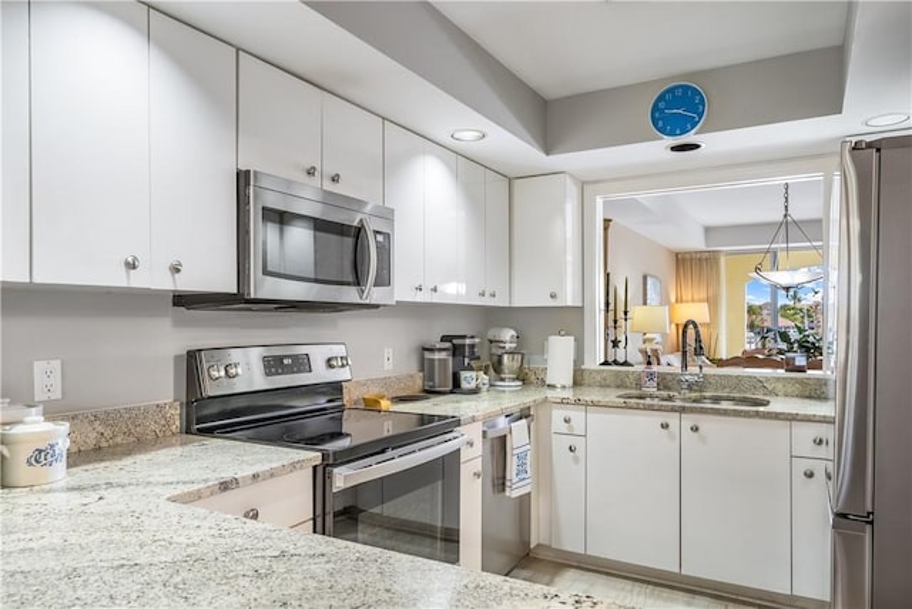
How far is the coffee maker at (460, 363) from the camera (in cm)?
328.9
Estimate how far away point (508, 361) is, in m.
3.57
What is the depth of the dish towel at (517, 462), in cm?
285.9
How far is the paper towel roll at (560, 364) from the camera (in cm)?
348.6
